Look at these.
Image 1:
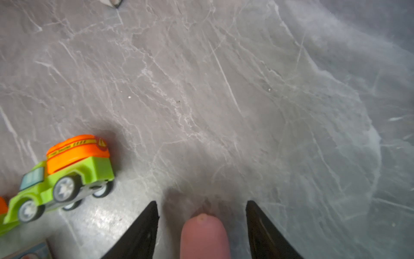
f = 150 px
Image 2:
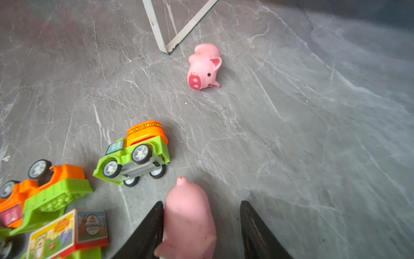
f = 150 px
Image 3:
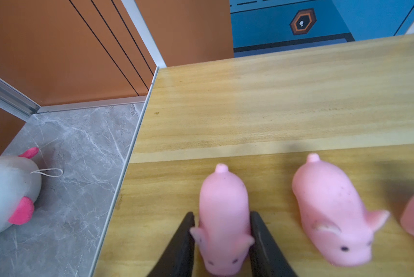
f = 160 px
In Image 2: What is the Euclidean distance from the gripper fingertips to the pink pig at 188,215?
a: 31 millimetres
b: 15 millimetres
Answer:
b
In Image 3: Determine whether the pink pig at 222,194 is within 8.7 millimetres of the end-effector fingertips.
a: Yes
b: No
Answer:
b
